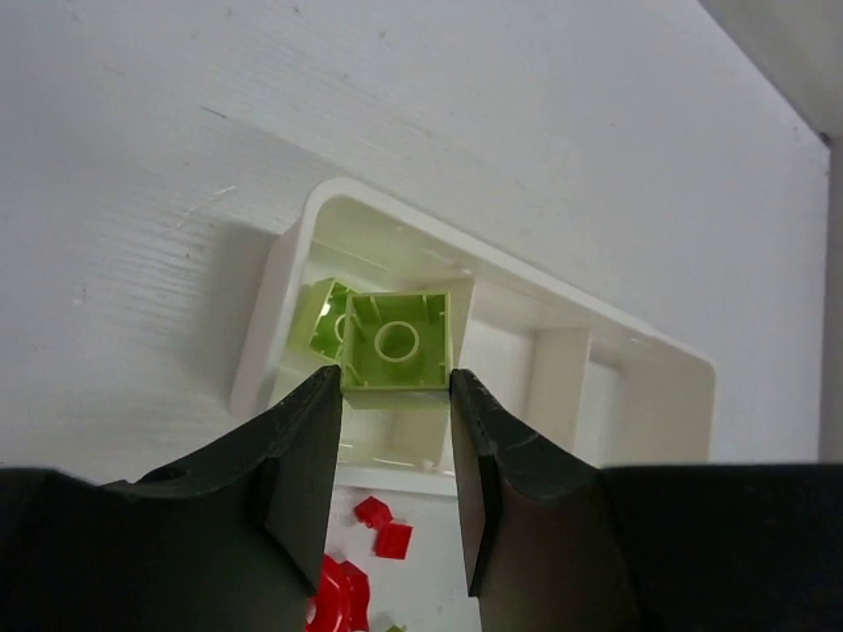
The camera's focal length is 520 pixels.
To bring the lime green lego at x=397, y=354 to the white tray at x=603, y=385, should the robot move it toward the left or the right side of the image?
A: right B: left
A: right

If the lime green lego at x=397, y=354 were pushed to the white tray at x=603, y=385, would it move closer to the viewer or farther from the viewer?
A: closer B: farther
B: farther

